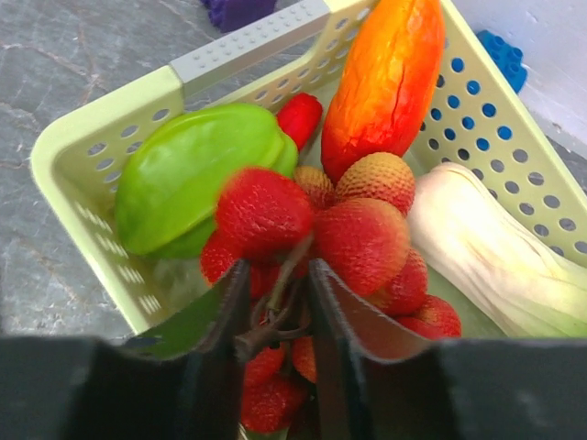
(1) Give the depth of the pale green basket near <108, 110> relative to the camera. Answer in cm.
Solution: About 14.7 cm from the camera.
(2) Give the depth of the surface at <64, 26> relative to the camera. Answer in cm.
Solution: About 23.5 cm from the camera.
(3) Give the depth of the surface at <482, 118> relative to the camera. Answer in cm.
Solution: About 21.9 cm from the camera.
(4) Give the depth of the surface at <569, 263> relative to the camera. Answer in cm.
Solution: About 19.9 cm from the camera.
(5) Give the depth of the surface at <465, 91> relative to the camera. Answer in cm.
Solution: About 21.9 cm from the camera.
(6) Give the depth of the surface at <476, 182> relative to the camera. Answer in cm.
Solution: About 22.4 cm from the camera.
